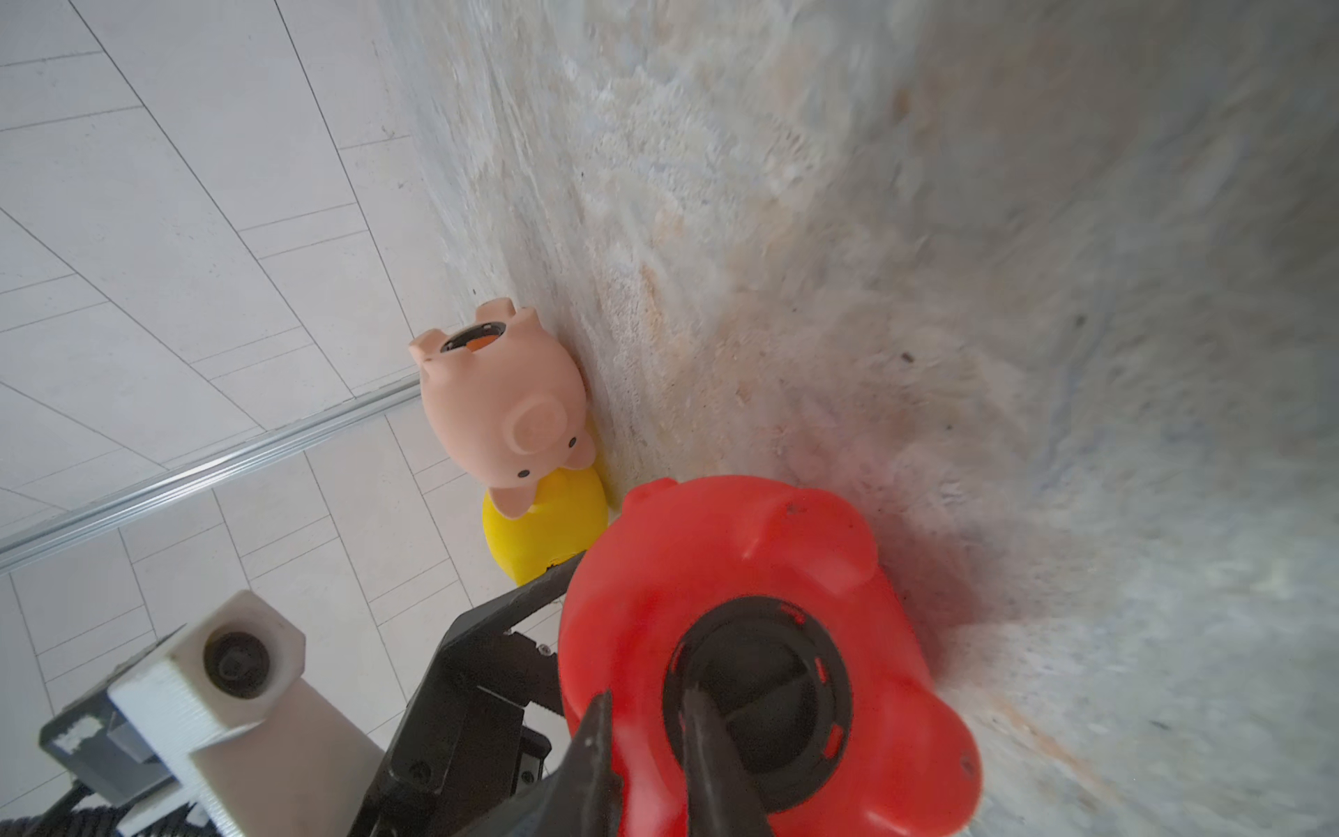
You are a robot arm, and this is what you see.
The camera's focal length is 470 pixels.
> What's the minimum gripper opening that fits around the pink pig seen at (504, 390) in metres? Roughly is fine. Just the number.
0.09
